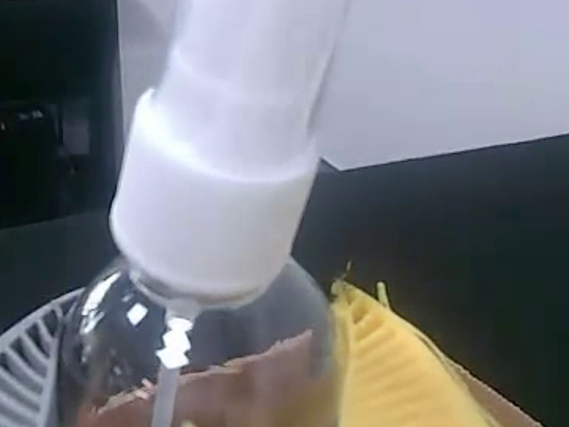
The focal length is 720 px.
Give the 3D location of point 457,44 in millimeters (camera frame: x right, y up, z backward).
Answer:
(267, 262, -1136)

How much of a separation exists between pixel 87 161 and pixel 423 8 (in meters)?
1.003

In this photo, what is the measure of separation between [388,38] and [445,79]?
0.492ft

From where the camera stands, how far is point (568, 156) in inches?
25.84

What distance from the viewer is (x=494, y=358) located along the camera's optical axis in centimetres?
39.8

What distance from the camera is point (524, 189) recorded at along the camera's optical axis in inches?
23.06

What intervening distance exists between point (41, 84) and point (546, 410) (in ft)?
4.672

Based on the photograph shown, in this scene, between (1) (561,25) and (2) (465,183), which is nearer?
(2) (465,183)

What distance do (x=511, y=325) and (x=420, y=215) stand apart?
0.129 meters

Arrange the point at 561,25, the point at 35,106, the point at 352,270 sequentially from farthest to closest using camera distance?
the point at 35,106 > the point at 561,25 > the point at 352,270

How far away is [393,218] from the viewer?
532 mm

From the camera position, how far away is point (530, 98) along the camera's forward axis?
1.046 m

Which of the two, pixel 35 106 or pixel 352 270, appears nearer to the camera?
pixel 352 270

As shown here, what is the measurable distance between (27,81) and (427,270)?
4.252 ft

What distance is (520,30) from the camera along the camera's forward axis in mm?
1036

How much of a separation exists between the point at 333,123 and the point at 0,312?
113.8 cm

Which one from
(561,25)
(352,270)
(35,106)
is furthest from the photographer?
(35,106)

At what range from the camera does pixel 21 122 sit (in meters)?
1.548

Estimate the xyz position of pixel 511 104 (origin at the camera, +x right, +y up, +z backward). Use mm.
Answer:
(326, 159, -1074)

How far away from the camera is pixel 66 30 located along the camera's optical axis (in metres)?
1.533

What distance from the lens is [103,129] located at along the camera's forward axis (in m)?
1.802

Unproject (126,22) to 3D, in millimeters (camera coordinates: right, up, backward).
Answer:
(-399, 486, -1765)
